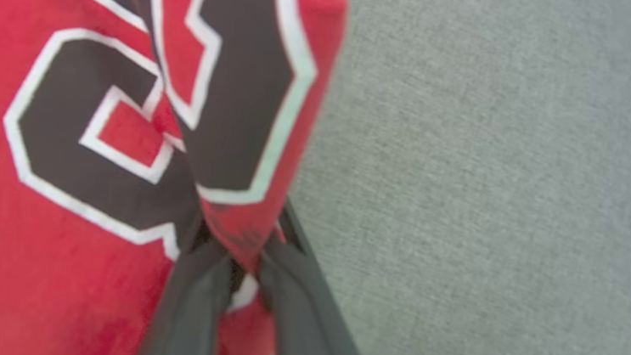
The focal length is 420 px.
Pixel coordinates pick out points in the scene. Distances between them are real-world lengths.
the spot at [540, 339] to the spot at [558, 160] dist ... 7 centimetres
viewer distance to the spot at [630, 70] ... 22 centimetres
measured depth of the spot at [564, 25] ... 21 centimetres
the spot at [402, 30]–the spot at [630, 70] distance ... 12 centimetres
